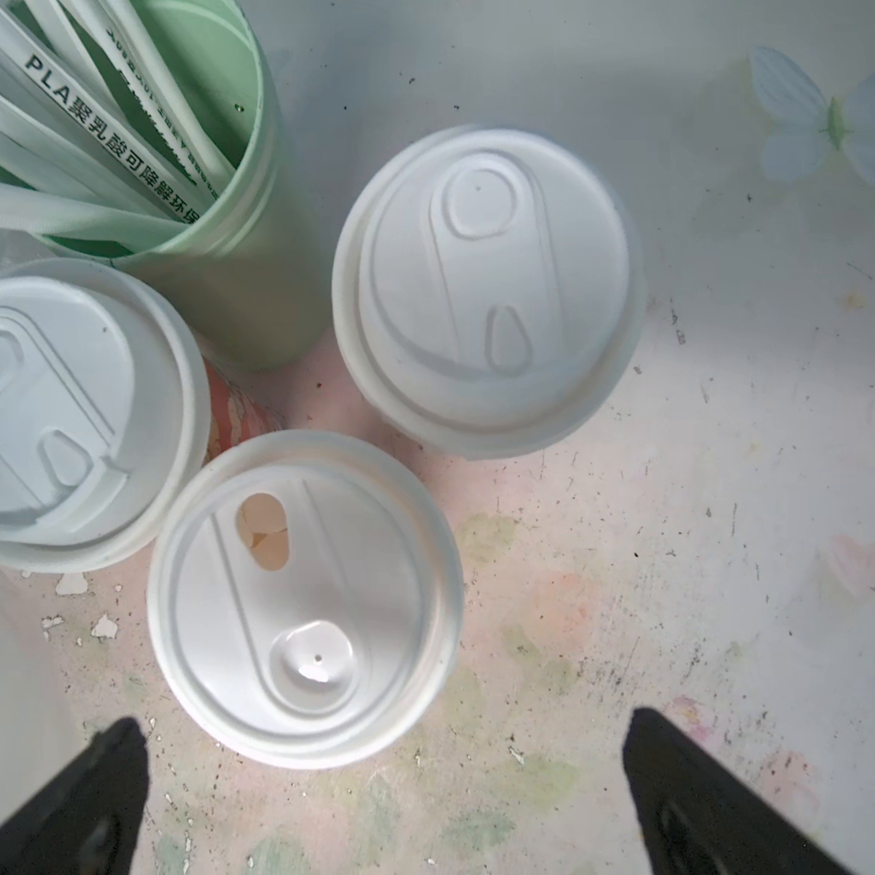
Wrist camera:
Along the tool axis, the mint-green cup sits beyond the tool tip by 145 mm.
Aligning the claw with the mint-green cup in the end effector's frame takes 57 mm left and 61 mm up.
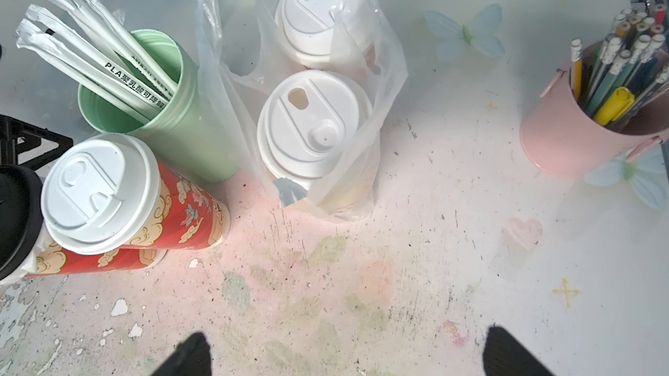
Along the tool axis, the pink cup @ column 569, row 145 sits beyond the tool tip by 235 mm.
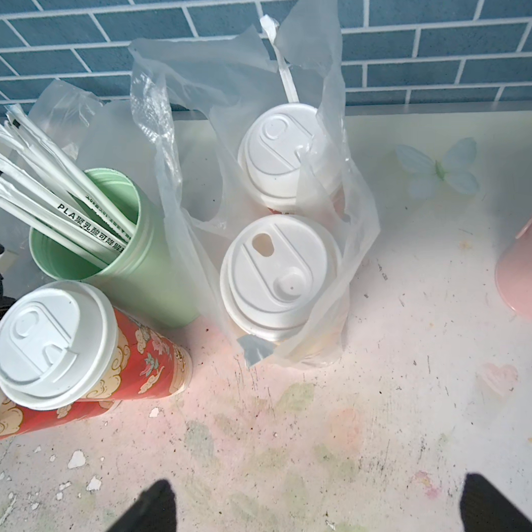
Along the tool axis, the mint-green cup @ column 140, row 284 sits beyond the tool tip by 231 mm.
